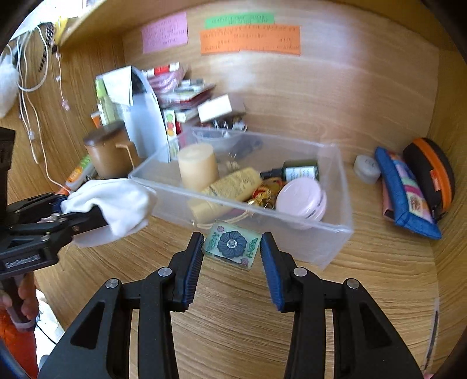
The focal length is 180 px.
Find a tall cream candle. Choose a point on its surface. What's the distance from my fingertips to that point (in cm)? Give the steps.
Where the fingertips would meet: pixel (232, 243), depth ~ 12.9 cm
Tall cream candle: pixel (197, 158), depth ~ 23.5 cm
Forward = object depth - fingertip depth = 23.5 - 12.9 = 10.6 cm
Right of the fingertips ~ -4.6 cm
Down from the fingertips ~ -8.4 cm
Total distance = sqrt(forward**2 + right**2 + down**2) = sqrt(10.6**2 + (-4.6)**2 + (-8.4)**2) = 14.3 cm
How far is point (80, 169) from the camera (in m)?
0.314
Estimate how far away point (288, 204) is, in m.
0.202
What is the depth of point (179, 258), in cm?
9.1
